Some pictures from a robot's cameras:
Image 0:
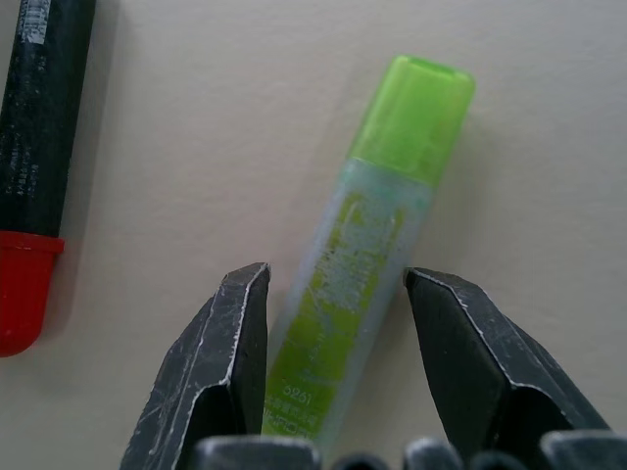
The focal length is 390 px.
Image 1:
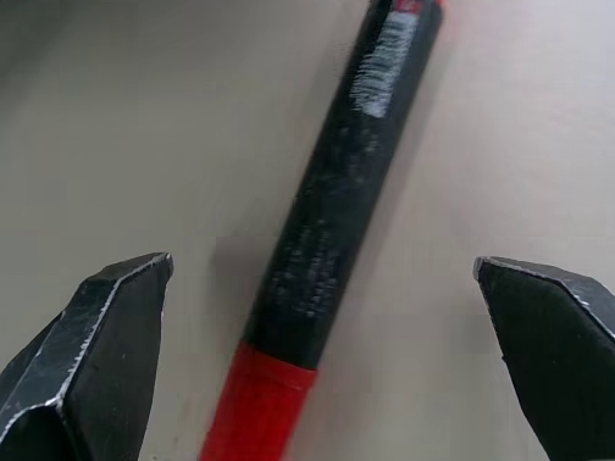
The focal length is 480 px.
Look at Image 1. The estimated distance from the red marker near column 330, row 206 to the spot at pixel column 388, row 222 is 0.017 m.
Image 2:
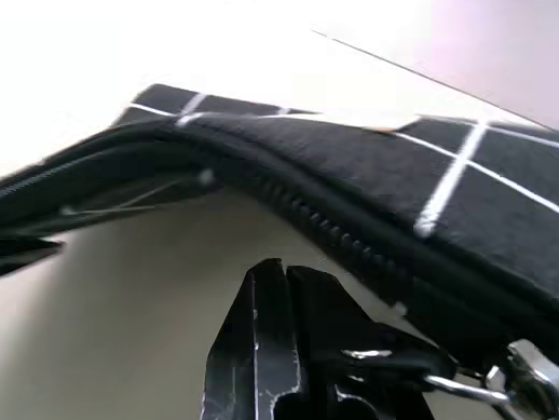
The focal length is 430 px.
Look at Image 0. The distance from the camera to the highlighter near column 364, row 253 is 0.094 m.
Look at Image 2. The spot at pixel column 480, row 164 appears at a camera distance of 0.077 m.
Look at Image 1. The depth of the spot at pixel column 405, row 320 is 0.109 m.
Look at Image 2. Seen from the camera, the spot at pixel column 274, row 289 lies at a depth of 0.077 m.
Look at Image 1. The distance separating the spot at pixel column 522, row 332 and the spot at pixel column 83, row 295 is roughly 0.073 m.
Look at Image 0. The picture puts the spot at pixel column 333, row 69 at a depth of 0.116 m.
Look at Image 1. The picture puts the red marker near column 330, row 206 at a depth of 0.106 m.
